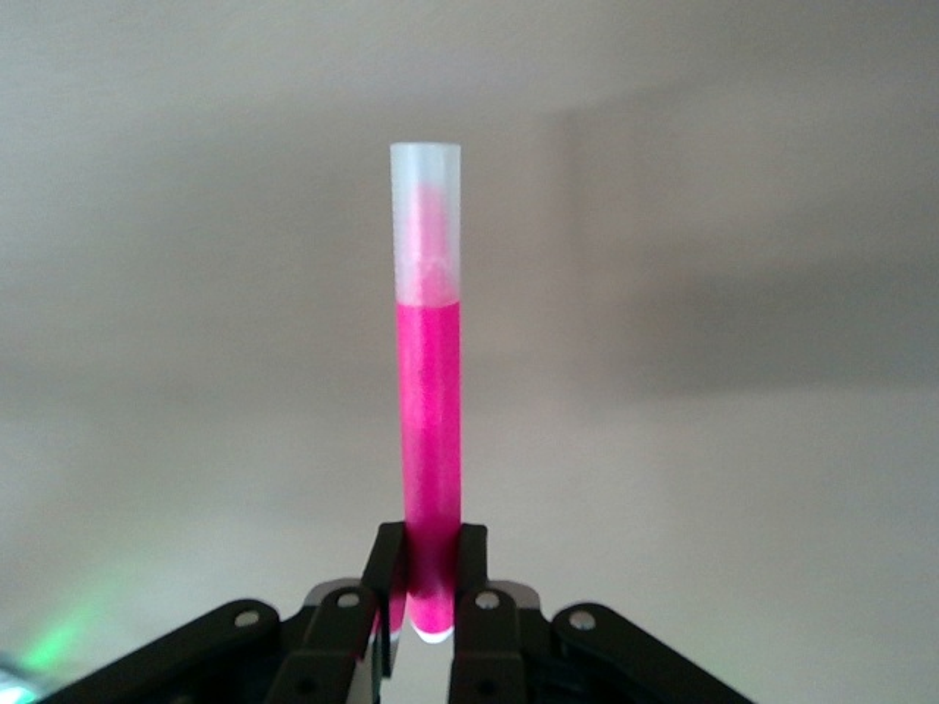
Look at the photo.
(1) Before I go further, how long is the magenta pen?
Solution: About 129 mm.
